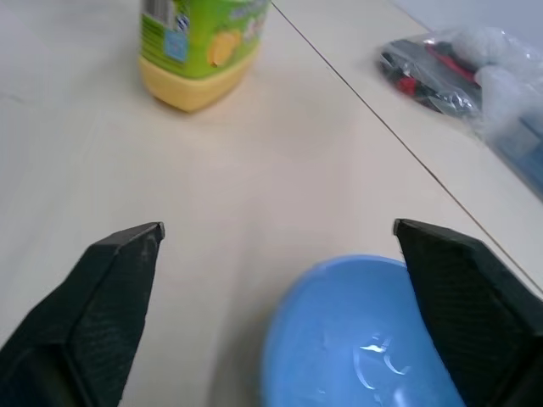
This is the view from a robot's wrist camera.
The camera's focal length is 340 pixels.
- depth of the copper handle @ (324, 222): Not in frame
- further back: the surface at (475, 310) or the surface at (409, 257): The surface at (409, 257)
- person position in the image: Person not found
